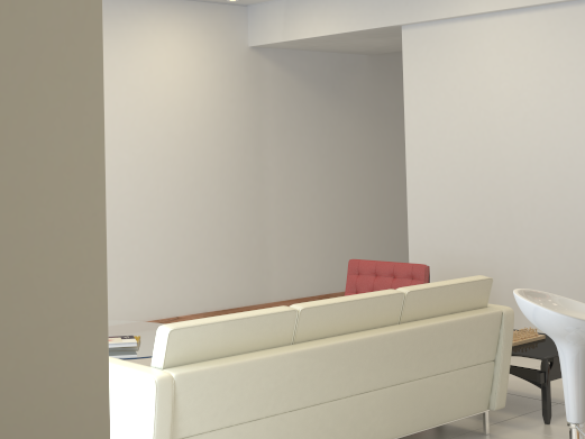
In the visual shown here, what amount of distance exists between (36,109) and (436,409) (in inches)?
159

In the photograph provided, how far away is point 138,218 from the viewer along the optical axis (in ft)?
30.5

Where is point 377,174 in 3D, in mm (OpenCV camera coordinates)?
(981, -527, 11697)

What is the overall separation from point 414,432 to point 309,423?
0.91 metres

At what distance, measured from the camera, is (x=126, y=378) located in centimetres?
428

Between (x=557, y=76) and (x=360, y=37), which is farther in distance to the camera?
(x=360, y=37)

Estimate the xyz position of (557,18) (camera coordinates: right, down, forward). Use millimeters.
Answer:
(2048, -1564, 7846)

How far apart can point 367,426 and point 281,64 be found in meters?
5.99

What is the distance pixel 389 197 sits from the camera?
11842mm

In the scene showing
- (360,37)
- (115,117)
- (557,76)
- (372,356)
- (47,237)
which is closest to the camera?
(47,237)

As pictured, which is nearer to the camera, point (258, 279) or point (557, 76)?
point (557, 76)

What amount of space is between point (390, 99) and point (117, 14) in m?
3.96

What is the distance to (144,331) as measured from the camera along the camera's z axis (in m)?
7.10

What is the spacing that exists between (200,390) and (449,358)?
177 cm

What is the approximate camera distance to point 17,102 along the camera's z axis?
6.38 feet

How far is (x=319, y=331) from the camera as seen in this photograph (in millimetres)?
4934

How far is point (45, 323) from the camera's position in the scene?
201 centimetres

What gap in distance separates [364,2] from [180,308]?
133 inches

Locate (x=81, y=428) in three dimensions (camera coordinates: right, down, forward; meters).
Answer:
(-0.44, 0.43, 2.09)

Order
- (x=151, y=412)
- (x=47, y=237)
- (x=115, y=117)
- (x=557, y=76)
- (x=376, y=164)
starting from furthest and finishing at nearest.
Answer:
(x=376, y=164), (x=115, y=117), (x=557, y=76), (x=151, y=412), (x=47, y=237)

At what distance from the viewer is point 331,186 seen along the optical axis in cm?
1116

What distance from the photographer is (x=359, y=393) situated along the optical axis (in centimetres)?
511

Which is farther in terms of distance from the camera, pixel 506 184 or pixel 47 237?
pixel 506 184
